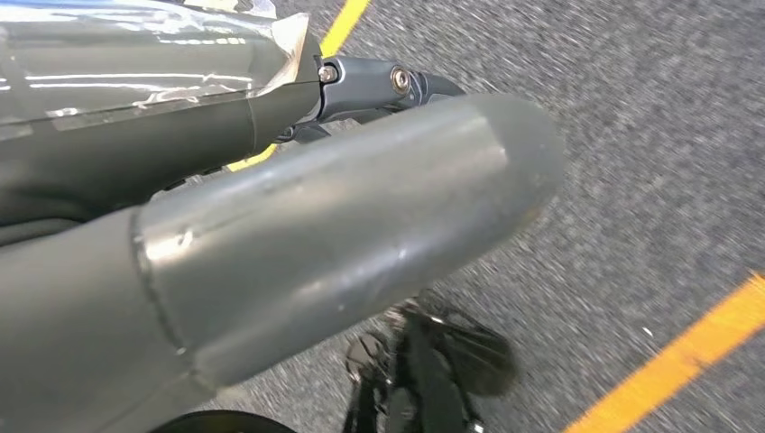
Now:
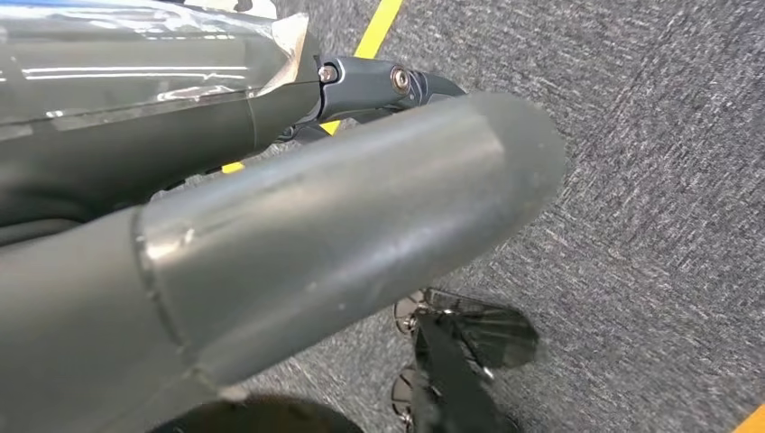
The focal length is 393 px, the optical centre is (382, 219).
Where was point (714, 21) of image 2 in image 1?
out of view
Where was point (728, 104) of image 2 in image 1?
out of view
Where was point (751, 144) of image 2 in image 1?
out of view
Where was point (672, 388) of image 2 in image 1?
out of view
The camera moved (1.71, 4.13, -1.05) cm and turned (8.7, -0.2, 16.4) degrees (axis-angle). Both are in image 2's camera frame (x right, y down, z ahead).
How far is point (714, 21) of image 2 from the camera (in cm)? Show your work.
Match in image 1: out of view, so can't triangulate
Depth by eye: about 32.0 cm
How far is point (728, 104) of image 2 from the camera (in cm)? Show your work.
Match in image 1: out of view, so can't triangulate
Depth by eye: about 32.1 cm
